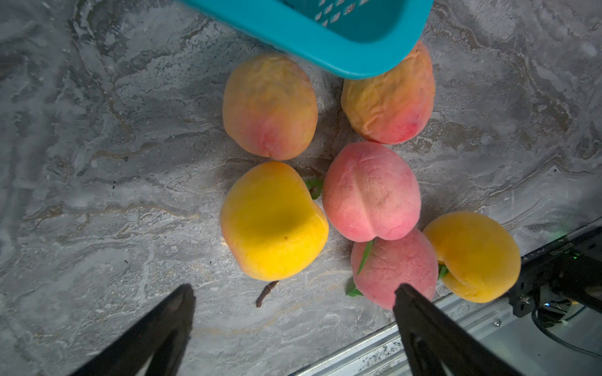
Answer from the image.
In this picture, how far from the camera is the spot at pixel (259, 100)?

Somewhere near 12.1 centimeters.

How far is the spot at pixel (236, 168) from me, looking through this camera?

18.7 centimeters.

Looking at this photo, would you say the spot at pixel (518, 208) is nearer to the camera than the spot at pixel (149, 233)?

No.

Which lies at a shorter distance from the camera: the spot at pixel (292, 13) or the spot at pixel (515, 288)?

That's the spot at pixel (292, 13).

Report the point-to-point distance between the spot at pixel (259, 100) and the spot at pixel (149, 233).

Around 14.7 centimeters, point to point.

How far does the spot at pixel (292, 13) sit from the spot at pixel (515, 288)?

Close to 43.5 centimeters.

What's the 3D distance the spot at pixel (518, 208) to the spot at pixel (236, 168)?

About 36.7 centimeters, straight-line.

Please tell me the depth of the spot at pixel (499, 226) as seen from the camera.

Estimated at 20.3 centimeters.

